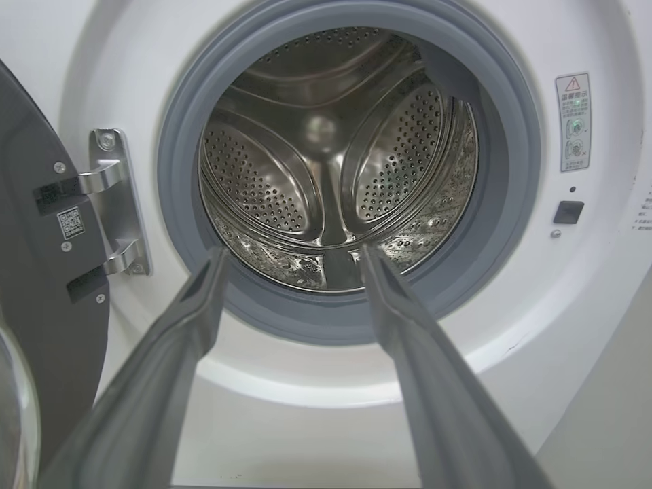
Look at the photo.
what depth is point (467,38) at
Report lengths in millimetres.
245 mm.

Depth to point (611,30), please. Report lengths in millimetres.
243 mm.

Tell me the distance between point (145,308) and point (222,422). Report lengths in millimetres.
185 mm.

